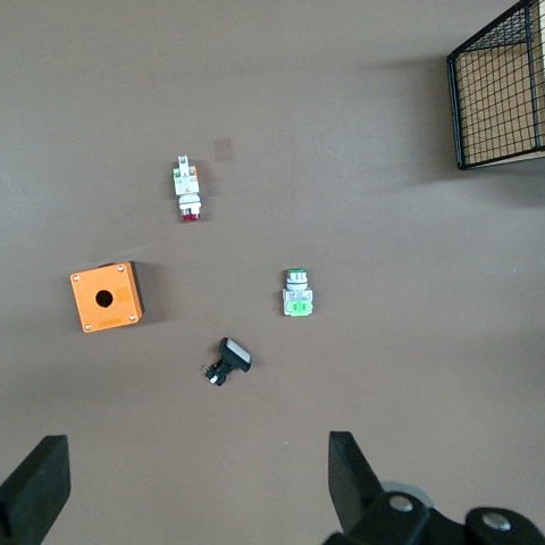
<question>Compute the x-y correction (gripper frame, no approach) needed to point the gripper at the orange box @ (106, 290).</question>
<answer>14.6 cm to the left / 1.2 cm up</answer>
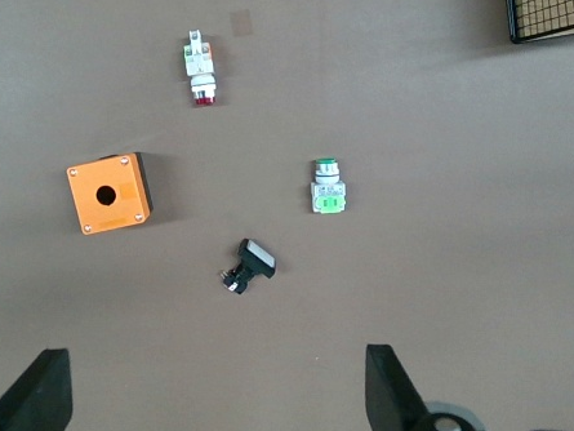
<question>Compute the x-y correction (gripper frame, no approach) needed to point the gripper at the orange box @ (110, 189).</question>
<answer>14.9 cm to the left / 0.6 cm up</answer>
